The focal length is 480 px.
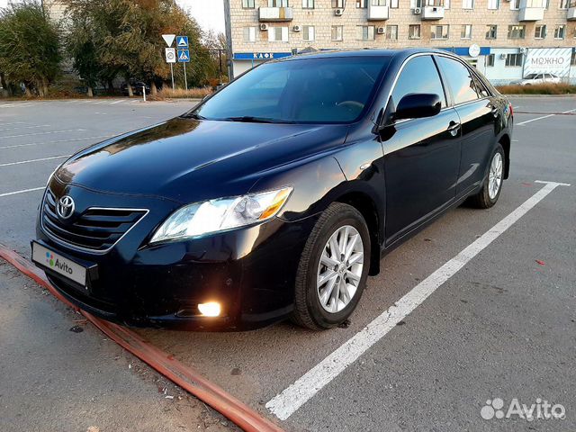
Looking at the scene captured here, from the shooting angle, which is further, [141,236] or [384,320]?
[384,320]

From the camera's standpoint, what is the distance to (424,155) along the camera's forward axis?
3.50 m

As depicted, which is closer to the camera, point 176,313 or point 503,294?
point 176,313

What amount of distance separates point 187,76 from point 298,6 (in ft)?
51.6

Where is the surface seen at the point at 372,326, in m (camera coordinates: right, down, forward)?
(0.52, 0.68, 2.93)

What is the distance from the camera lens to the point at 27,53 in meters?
41.5

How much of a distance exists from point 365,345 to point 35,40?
48407 mm

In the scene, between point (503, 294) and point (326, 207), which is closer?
point (326, 207)

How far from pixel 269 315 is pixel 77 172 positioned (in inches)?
56.3

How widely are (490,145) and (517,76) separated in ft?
183

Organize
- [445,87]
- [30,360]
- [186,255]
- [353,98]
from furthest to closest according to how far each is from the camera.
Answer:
1. [445,87]
2. [353,98]
3. [30,360]
4. [186,255]

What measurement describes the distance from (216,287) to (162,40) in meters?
41.8

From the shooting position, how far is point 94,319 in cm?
304

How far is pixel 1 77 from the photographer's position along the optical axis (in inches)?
1852

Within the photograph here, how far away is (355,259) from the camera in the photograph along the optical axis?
291 cm

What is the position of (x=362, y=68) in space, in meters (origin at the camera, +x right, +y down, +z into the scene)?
(0.55, -1.08, 3.50)

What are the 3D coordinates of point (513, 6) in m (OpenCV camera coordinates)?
(24.46, -22.71, 51.72)

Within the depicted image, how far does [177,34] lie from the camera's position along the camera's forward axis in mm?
41344

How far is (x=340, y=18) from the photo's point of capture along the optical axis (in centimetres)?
5131

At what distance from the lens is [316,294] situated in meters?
2.61

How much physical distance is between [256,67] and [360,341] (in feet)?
8.74

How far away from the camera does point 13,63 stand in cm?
4147

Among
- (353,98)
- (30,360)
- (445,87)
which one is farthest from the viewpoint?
(445,87)
